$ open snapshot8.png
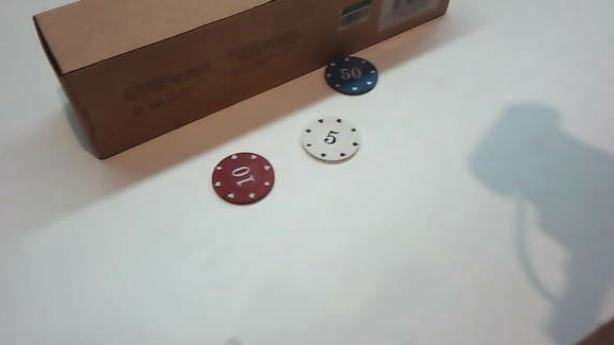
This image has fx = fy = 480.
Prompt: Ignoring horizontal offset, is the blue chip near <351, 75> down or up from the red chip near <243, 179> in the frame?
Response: Up

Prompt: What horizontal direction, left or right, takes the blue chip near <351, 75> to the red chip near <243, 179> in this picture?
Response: Left

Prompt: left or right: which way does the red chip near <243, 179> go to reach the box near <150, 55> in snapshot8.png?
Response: Left

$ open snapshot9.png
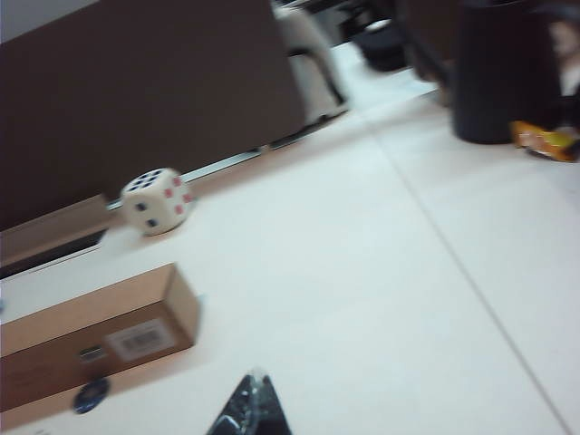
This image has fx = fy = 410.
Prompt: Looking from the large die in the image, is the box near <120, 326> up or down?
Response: Down

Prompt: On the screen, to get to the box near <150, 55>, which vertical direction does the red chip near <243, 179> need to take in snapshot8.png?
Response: Up

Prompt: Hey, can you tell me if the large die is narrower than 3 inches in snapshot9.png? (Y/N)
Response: N

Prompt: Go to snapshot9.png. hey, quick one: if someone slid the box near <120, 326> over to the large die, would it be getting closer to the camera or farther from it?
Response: Farther

